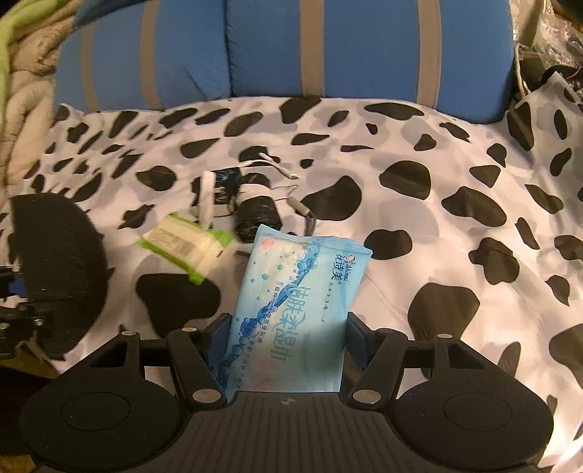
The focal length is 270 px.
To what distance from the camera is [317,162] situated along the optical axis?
0.364 m

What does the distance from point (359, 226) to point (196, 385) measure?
0.834 ft

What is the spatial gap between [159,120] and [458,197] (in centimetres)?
62.4

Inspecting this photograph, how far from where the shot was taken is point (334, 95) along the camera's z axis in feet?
1.500

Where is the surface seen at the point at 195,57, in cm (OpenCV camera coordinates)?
(-20.1, -42.3, 45.4)

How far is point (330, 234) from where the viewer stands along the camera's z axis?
0.940 feet

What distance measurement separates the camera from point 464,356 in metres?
0.072

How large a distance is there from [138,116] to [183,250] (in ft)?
1.687

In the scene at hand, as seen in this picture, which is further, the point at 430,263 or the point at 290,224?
the point at 290,224

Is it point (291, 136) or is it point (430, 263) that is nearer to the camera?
point (430, 263)

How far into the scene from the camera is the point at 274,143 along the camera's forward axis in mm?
417

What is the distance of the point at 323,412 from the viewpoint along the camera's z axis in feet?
0.170

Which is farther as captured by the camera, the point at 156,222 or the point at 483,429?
the point at 156,222

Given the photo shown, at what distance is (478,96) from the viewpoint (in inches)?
14.05

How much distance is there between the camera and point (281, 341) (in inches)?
4.83

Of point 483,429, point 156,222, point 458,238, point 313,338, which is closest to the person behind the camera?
point 483,429

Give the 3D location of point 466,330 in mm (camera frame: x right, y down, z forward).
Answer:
(159, 69, 199)

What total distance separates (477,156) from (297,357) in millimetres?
403

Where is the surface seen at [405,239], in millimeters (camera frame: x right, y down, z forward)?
(115, -13, 253)

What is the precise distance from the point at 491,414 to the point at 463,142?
430 millimetres

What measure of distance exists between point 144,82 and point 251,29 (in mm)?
287

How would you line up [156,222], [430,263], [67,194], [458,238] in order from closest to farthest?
[430,263]
[458,238]
[156,222]
[67,194]

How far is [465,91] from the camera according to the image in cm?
36.2
